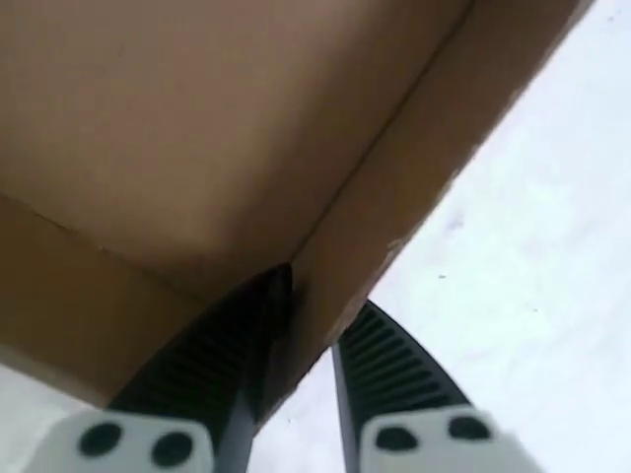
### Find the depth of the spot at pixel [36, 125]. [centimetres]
Approx. 13.1 centimetres.

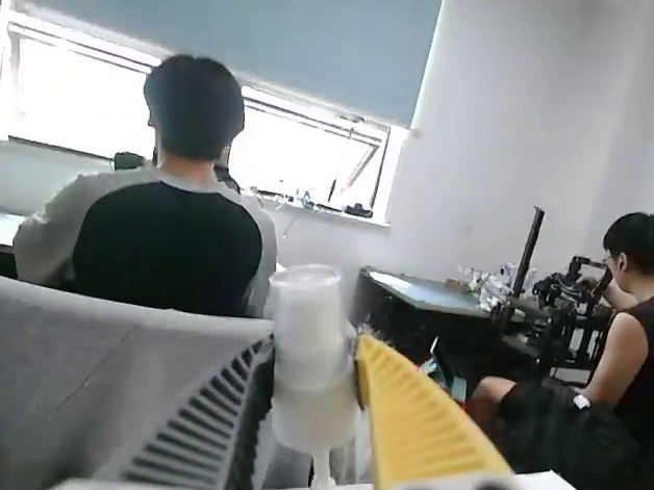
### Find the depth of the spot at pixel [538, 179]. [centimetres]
Approx. 272.6 centimetres.

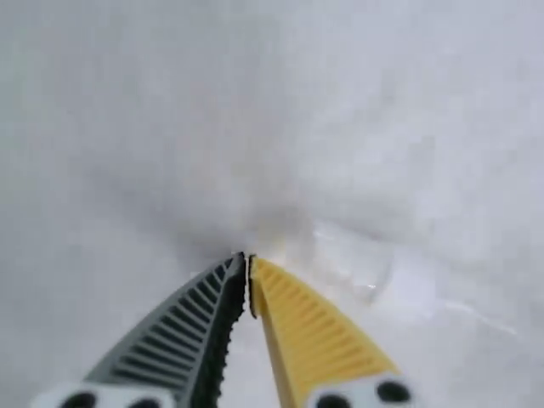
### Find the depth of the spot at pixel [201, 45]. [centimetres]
Approx. 10.9 centimetres.

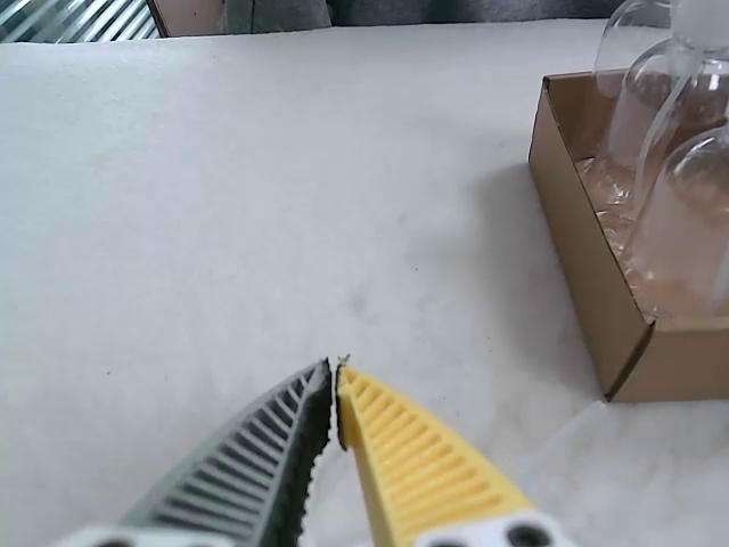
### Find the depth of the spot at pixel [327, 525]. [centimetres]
Approx. 22.4 centimetres.

